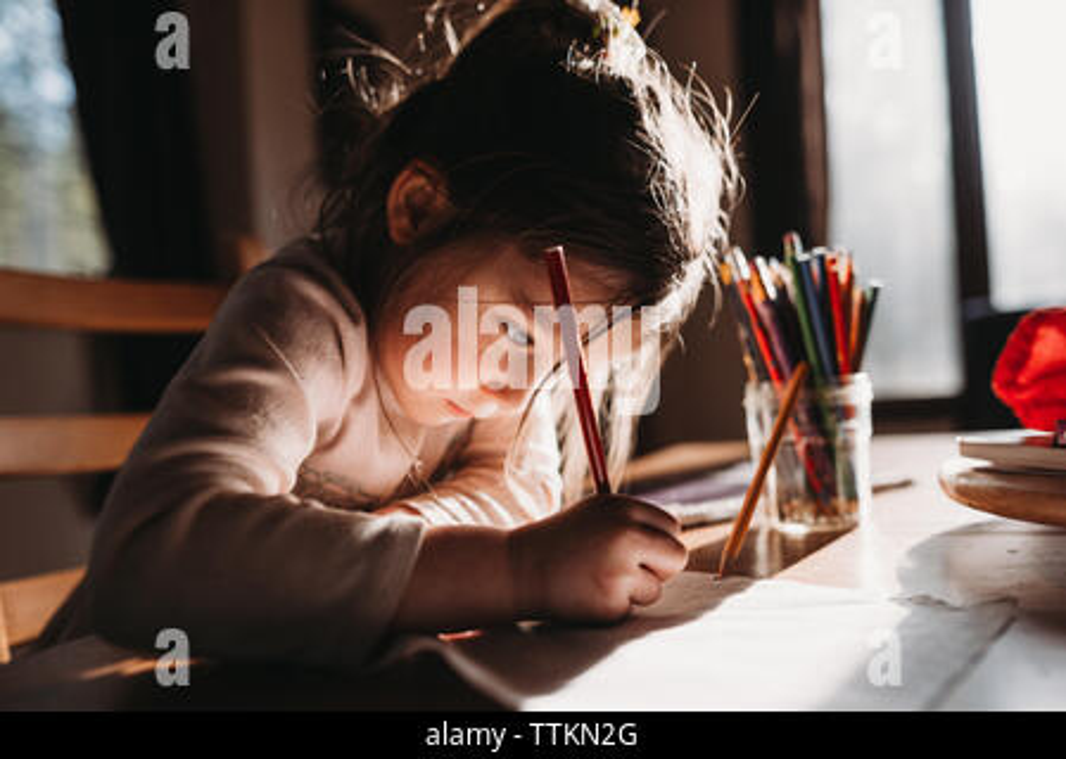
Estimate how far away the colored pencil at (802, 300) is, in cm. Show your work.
Edges: (792, 232), (818, 379)
True size across the line of sight ≈ 9.0 cm
Size in pixels = √((818 − 792)² + (379 − 232)²) = 149 px
Focal length ≈ 770 px
Depth = focal length × true size / size in pixels = 770 × 9.0 / 149 = 46.5 cm
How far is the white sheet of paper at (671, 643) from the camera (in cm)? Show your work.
Edges: (416, 643), (993, 643)
True size across the line of sight ≈ 18.6 cm
Size in pixels = 993 − 416 = 577 px
Depth = focal length × true size / size in pixels = 770 × 18.6 / 577 = 24.8 cm
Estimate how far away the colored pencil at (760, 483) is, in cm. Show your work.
Edges: (804, 362), (721, 577)
True size across the line of sight ≈ 11.1 cm
Size in pixels = √((804 − 721)² + (577 − 362)²) = 230 px
Depth = focal length × true size / size in pixels = 770 × 11.1 / 230 = 37.2 cm
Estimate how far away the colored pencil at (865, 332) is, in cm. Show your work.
Edges: (876, 282), (853, 372)
True size across the line of sight ≈ 5.9 cm
Size in pixels = √((876 − 853)² + (372 − 282)²) = 93 px
Depth = focal length × true size / size in pixels = 770 × 5.9 / 93 = 48.8 cm
